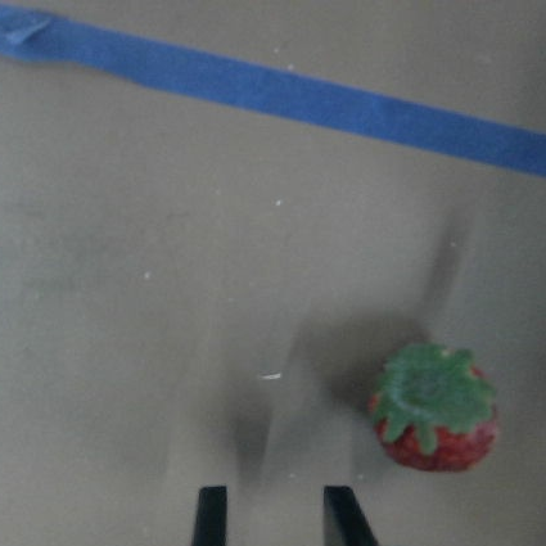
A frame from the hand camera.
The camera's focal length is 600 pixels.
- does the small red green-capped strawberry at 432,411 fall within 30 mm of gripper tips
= nope
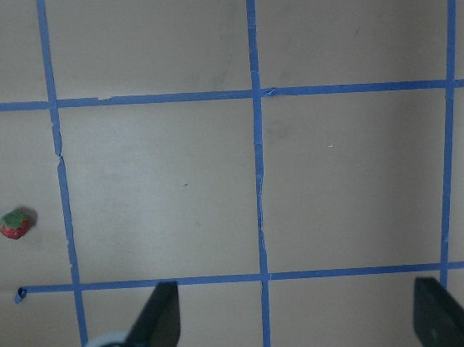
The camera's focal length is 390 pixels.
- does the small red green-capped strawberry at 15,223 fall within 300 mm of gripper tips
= nope
